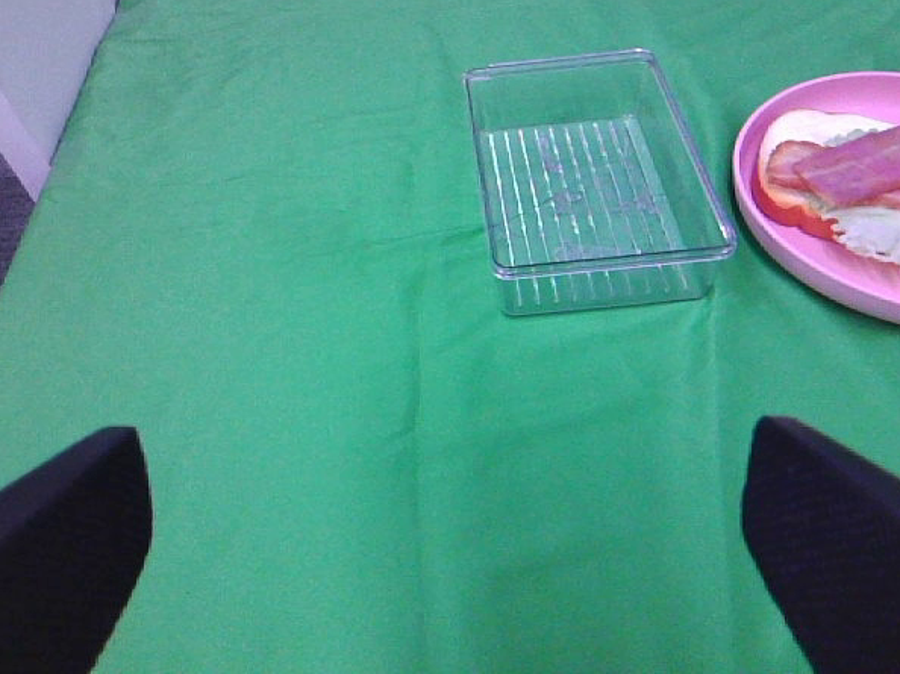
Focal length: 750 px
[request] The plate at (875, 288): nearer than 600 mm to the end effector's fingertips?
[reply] Yes
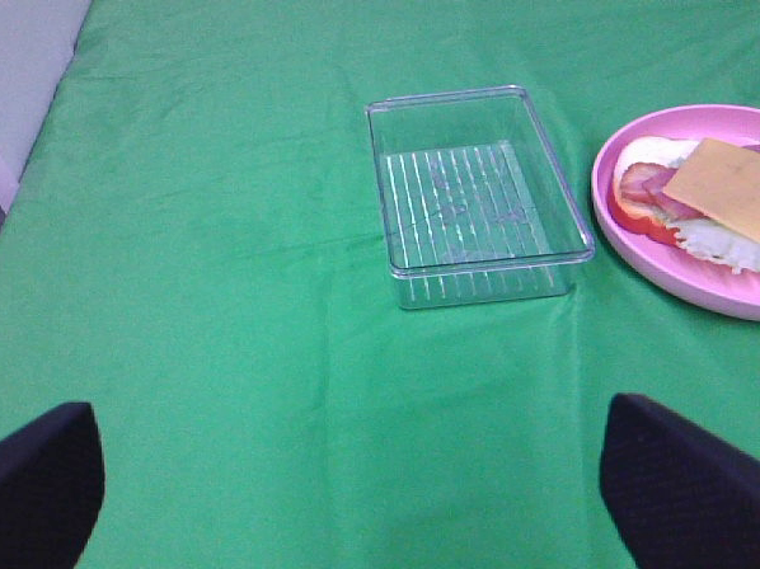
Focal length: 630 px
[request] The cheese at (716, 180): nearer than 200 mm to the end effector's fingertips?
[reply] No
